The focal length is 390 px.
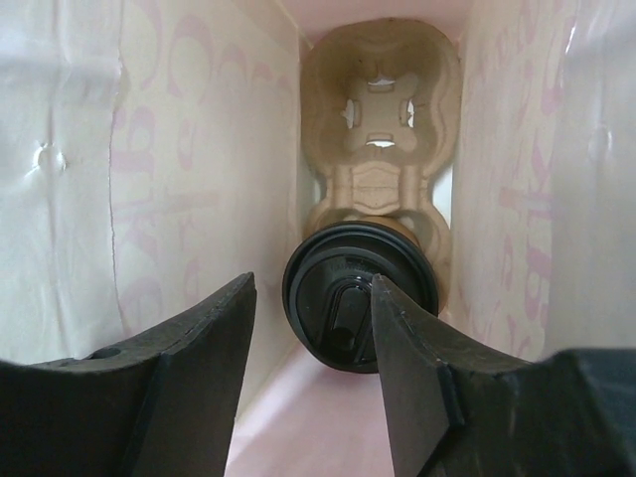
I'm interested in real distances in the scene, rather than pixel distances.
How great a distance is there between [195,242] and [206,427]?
7.7 centimetres

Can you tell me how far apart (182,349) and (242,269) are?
0.352 ft

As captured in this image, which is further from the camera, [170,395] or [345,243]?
[345,243]

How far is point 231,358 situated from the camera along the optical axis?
11.4 centimetres

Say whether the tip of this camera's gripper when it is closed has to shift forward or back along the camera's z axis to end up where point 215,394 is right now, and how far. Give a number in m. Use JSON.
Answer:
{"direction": "back", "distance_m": 0.051}

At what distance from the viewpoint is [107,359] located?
6.9 cm

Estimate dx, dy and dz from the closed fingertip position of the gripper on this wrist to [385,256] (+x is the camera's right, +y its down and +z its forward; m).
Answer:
(0.036, -0.008, 0.050)

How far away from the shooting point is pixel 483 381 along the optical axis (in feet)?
0.14

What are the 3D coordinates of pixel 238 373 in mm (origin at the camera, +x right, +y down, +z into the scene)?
(-28, 44, 124)

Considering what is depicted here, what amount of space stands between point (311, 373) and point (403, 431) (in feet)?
0.42

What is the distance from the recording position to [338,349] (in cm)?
20.4

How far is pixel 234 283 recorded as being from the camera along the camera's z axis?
130 mm

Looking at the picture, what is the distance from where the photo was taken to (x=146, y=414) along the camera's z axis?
0.06 meters

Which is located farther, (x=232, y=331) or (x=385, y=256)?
(x=385, y=256)

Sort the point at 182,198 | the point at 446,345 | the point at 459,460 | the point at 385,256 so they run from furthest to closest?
the point at 385,256, the point at 182,198, the point at 446,345, the point at 459,460

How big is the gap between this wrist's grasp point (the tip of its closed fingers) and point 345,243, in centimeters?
5.6

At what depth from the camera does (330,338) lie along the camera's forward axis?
20.4cm

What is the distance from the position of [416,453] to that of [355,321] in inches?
4.96

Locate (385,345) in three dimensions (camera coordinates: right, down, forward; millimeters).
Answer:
(18, 32, 115)

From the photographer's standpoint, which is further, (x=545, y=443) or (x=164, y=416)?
(x=164, y=416)

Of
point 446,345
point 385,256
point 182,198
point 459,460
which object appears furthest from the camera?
point 385,256

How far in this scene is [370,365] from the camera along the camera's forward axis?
203mm

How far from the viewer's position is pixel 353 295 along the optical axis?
20.2 centimetres

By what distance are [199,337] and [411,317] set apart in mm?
52

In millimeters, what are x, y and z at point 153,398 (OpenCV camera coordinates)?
(-29, 27, 64)

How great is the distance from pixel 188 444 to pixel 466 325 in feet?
0.52

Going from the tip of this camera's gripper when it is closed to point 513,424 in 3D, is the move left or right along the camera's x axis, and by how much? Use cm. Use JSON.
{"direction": "right", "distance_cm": 2.7}
